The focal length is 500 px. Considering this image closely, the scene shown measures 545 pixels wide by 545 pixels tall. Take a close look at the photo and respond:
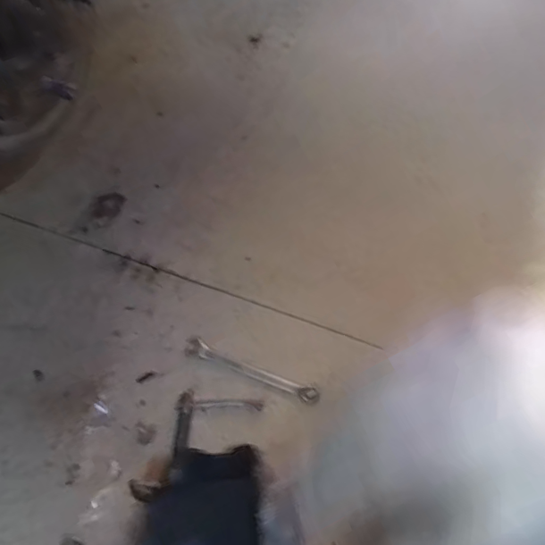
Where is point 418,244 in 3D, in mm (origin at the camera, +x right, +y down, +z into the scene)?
(212, -41, 731)

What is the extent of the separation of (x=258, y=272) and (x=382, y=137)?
0.305 meters

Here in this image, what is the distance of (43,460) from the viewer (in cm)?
63.4

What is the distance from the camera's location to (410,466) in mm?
157

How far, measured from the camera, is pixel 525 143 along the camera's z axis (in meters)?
0.776

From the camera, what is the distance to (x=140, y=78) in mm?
862

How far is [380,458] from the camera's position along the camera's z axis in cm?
16.0

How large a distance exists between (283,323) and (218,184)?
0.818 ft

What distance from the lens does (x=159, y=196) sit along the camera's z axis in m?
0.777

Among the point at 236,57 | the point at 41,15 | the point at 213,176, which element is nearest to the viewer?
the point at 41,15

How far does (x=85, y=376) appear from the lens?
66.4cm

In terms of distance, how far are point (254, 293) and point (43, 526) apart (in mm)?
383

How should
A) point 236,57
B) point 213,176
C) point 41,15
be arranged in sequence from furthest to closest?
point 236,57 → point 213,176 → point 41,15

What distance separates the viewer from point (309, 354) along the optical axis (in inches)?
26.01

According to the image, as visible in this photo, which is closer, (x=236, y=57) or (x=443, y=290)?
(x=443, y=290)

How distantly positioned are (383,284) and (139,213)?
37.8cm

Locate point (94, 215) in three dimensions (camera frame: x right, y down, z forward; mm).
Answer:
(-272, -86, 767)

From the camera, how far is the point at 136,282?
71.8 centimetres

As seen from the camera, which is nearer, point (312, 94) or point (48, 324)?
point (48, 324)

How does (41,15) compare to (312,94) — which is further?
(312,94)

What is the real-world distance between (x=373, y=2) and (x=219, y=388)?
0.743 m

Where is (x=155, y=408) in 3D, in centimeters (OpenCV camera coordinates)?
(-15.0, 17.4, 64.3)

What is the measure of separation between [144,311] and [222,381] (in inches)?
5.95
